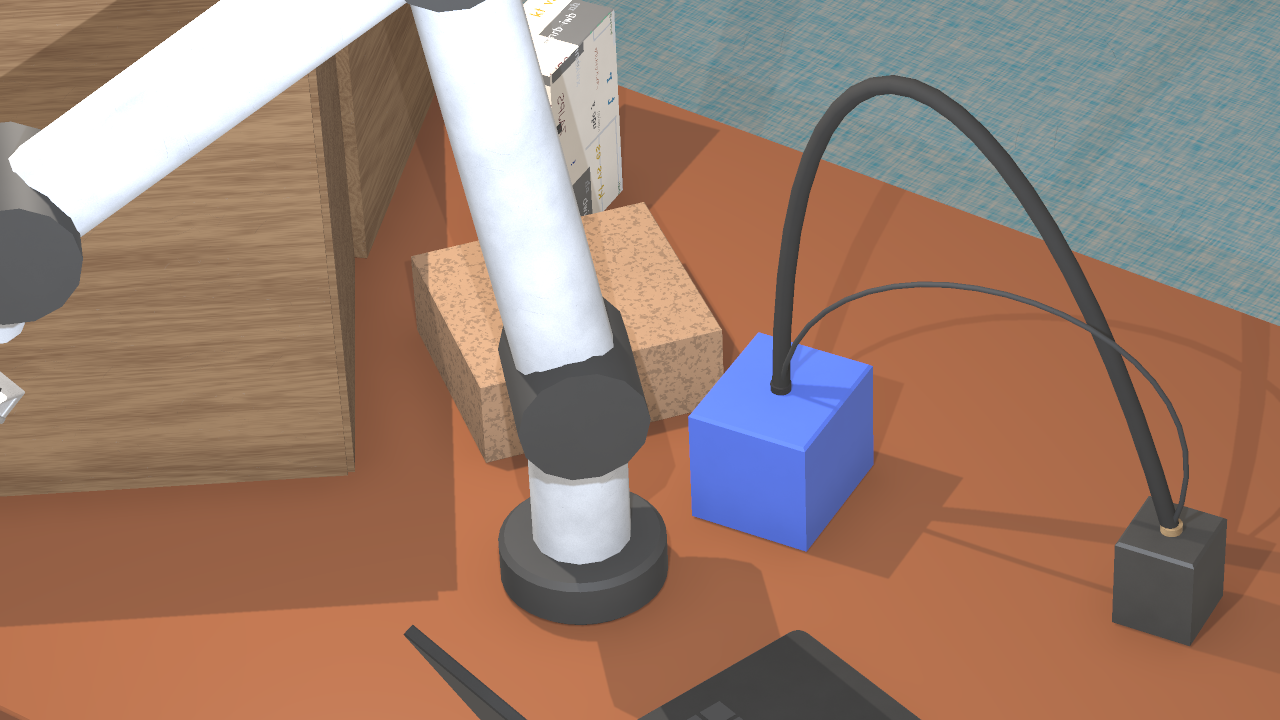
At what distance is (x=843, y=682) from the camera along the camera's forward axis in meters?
2.760

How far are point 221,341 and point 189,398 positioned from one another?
52 millimetres

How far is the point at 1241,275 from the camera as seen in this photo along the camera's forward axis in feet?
14.021

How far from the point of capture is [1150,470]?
2.752m

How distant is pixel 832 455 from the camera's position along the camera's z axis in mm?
2871

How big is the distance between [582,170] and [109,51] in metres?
0.487

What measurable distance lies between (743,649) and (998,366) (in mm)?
335

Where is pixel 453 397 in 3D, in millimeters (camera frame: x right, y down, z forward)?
(-126, 25, 3015)

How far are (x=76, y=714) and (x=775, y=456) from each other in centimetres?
47.1

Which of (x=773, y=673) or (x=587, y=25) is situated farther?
(x=587, y=25)

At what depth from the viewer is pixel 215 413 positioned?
2.921 meters

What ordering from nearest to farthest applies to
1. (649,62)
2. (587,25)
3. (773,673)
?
(773,673) → (587,25) → (649,62)

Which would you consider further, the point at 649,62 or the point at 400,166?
the point at 649,62

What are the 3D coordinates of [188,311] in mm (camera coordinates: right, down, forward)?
(-291, -31, 2869)

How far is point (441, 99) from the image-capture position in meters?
2.617

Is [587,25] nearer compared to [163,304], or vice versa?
[163,304]

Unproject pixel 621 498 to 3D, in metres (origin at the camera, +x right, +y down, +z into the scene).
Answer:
(-0.012, 0.088, 2.811)

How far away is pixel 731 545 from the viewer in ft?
9.471

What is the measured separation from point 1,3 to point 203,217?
201mm

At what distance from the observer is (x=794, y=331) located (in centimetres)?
306.5

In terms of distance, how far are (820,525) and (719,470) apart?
7.6 centimetres

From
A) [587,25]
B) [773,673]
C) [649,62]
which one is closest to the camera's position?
[773,673]

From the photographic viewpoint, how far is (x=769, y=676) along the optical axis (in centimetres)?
276.7
